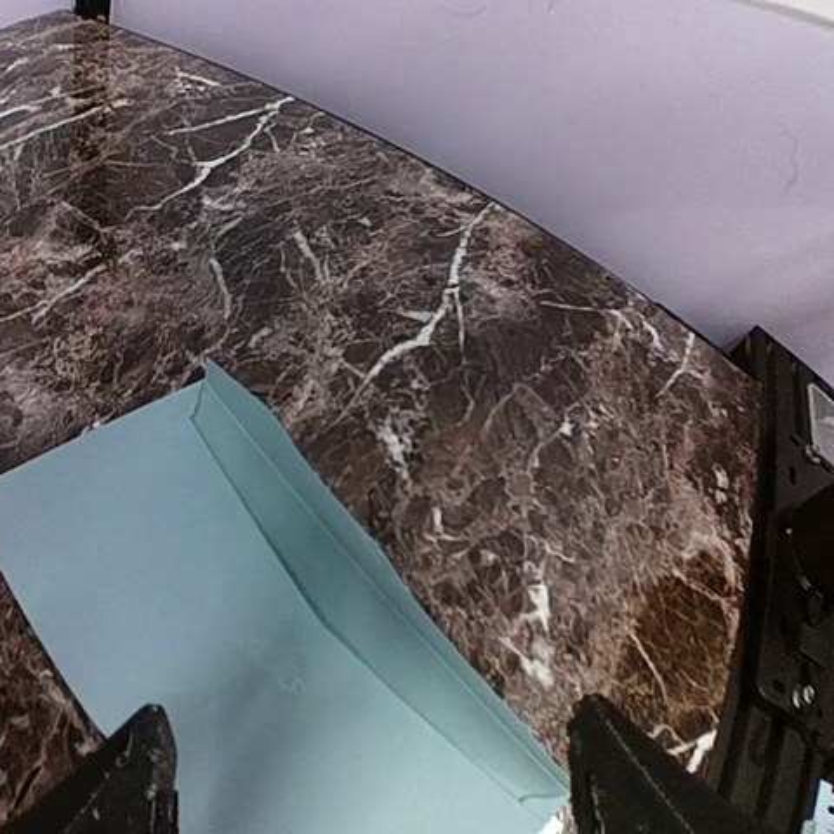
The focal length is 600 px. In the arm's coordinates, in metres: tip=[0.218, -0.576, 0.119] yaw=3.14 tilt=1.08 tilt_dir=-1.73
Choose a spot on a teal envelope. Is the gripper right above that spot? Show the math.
Teal envelope: at (188, 572)
Going straight down, the gripper lands at: (290, 766)
Gap right in the image: about -0.038 m
Gap up in the image: about 0.064 m
Image right, in the arm's axes = (cos(yaw), sin(yaw)) = (cos(3.14), sin(3.14)) = (-1.000, 0.002)
Image up, in the arm's axes = (-sin(yaw), cos(yaw)) = (-0.002, -1.000)
Move = gap right * image right + gap up * image up = -0.038 * (-1.000, 0.002) + 0.064 * (-0.002, -1.000) = (0.038, -0.064) m
New position = tip + move = (0.218, -0.576) + (0.038, -0.064) = (0.256, -0.640) m
Distance to move = sqrt(0.038^2 + (-0.064)^2) = 0.074 m
Lined up (within 0.02 m)? 0.074 >= 0.02, so no
